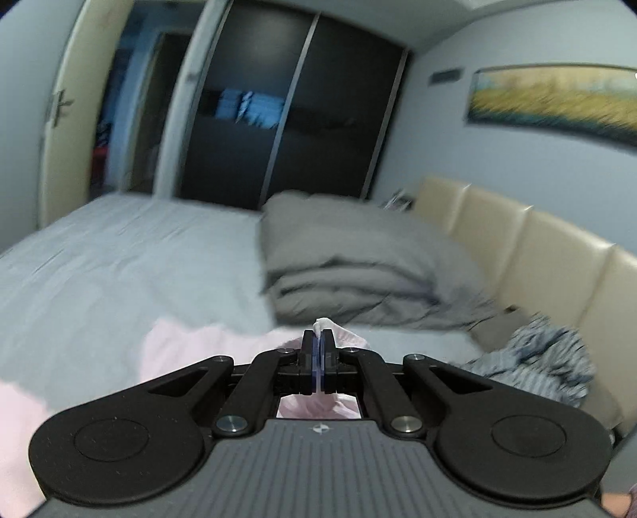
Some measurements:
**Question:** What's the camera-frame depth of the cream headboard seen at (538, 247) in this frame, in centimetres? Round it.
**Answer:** 103 centimetres, roughly.

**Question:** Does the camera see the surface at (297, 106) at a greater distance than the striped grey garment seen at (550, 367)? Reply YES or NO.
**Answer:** YES

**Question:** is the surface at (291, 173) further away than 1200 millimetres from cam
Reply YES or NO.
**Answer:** YES

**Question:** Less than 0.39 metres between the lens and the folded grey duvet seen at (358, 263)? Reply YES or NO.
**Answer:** NO

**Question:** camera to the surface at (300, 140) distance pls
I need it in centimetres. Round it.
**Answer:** Close to 242 centimetres.

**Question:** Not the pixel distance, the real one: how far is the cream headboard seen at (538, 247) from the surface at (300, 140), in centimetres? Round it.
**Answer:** roughly 204 centimetres

